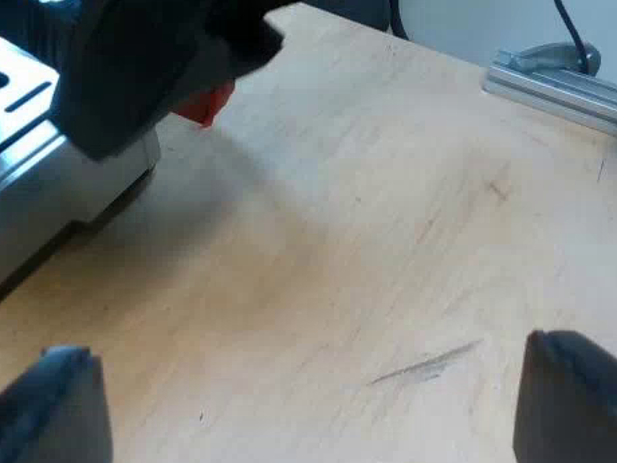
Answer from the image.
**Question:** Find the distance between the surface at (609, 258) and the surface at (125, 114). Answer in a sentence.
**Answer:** I get 33.1cm.

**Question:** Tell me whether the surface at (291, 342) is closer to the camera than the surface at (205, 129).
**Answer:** Yes.

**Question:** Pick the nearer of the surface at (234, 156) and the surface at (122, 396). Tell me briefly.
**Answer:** The surface at (122, 396), I think.

